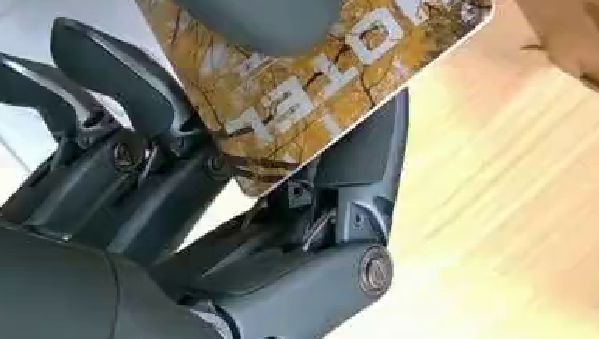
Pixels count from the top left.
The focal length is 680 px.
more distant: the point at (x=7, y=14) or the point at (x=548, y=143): point at (x=548, y=143)
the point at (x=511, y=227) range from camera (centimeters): 30.7
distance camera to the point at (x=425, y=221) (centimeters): 29.6
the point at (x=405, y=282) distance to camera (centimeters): 30.6
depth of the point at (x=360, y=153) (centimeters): 13.4
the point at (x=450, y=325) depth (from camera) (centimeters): 32.0
